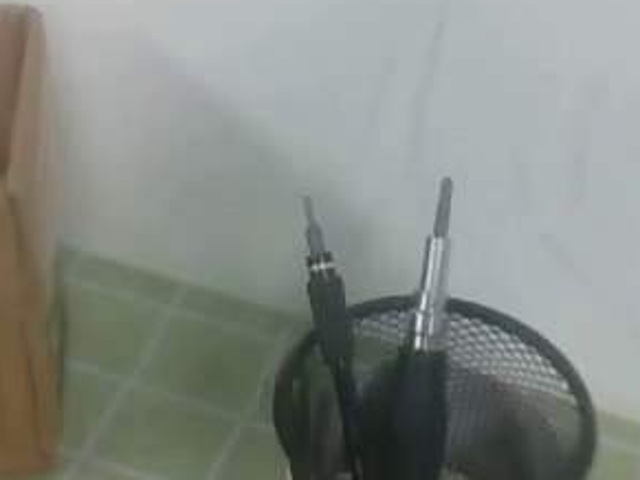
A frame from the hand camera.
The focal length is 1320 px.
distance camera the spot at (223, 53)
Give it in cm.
Approximately 57.6 cm
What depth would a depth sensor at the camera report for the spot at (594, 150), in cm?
Approximately 55.1 cm
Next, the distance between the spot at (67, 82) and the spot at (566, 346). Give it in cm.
Approximately 26.1 cm
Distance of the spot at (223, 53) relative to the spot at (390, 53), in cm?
Approximately 7.5 cm
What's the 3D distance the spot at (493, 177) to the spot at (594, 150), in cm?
Approximately 4.5 cm
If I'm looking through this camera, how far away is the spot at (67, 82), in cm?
Approximately 61.2 cm
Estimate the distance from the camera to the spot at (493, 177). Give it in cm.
Approximately 57.4 cm
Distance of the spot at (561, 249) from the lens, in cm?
Approximately 58.5 cm
